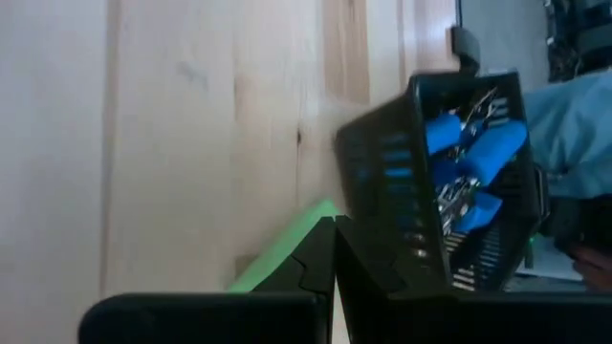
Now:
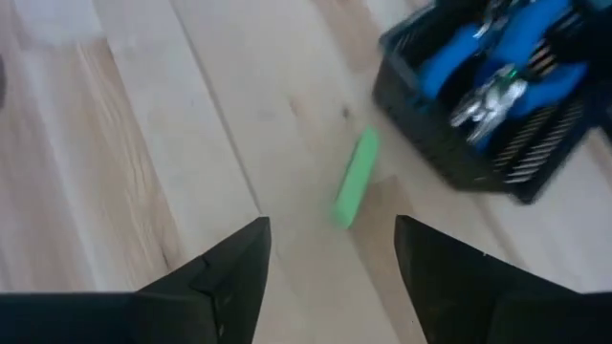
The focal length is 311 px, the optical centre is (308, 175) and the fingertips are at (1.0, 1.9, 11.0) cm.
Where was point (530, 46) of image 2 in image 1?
[498, 168]
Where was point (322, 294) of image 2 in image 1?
out of view
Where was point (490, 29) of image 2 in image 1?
[466, 128]
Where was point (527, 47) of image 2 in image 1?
[496, 167]
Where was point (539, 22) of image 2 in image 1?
[508, 148]
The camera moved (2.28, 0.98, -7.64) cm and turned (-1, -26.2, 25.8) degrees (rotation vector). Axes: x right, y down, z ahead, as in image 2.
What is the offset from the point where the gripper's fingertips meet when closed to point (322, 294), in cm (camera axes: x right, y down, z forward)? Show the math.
Match in image 1: out of view, so can't triangulate
Estimated depth ≈ 18.6 cm
Right of the camera = (x - centre x) · depth / focal length = (322 - 308) · 18.6 / 311 = 0.8 cm
Down from the camera = (y - centre y) · depth / focal length = (294 - 175) · 18.6 / 311 = 7.1 cm
Offset = (right, down, depth) - fingertips = (0.8, 7.1, 18.6) - (1.0, 1.9, 11.0) = (-0.2, 5.2, 7.6) cm
Between the fingers? no
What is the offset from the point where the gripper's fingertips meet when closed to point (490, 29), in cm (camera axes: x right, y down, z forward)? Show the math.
Match in image 1: (466, 128)
Lens distortion: small
Without the rotation = (466, 128) rotated by (1, 26.2, -25.8) degrees = (652, -33)
Shift in x = 652 - 490 = 162 px
Pixels from centre = 652 - 308 = 344 px
Depth = (focal length · move right - pixels from centre · move ahead) / shift = (311 · 2.28 - 344 · (-7.64)) / 162 = (709.08 - (-2628.16)) / 162 = 3337.24 / 162 = 20.6 cm
Right of the camera ≈ 12.2 cm
Down from the camera ≈ -9.8 cm
Offset = (right, down, depth) - fingertips = (12.2, -9.8, 20.6) - (1.0, 1.9, 11.0) = (11.2, -11.7, 9.6) cm
Between the fingers? no
